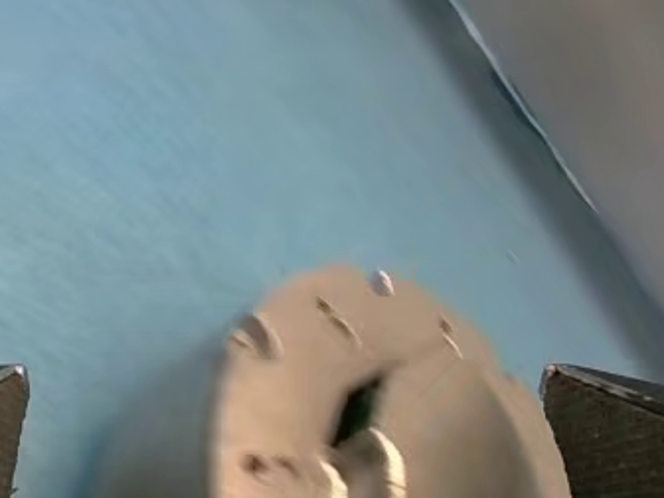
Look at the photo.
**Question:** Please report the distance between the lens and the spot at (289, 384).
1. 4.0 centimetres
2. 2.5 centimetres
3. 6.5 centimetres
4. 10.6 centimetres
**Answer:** 4.

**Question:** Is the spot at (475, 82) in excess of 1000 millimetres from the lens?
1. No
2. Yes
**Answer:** 1.

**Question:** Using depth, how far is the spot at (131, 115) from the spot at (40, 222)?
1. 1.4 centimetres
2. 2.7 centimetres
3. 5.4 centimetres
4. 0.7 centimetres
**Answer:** 3.

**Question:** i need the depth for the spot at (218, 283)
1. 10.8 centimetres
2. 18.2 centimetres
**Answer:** 2.

